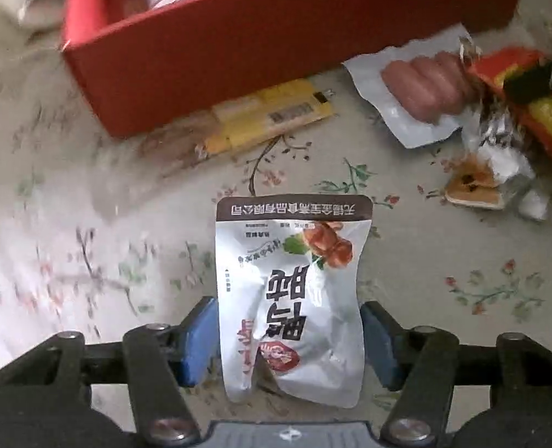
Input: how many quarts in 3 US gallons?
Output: There are 12 quarts in 3 US gallons.
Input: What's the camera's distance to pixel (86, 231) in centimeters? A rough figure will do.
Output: 19 centimeters
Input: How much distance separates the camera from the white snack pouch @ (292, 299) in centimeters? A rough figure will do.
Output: 15 centimeters
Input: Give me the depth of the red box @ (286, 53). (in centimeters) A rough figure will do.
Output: 20 centimeters
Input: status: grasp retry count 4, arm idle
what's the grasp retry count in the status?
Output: 4 retries
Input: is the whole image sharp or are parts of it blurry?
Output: a bit soft, blurrier at the left edge
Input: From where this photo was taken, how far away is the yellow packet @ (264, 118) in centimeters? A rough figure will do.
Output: 20 centimeters
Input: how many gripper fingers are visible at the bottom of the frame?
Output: Two gripper fingers are visible, one on each side.
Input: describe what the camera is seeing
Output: A black gripper is positioned around a white packet with Chinese text on a floral-patterned surface, with a red box and other snack packets behind it.
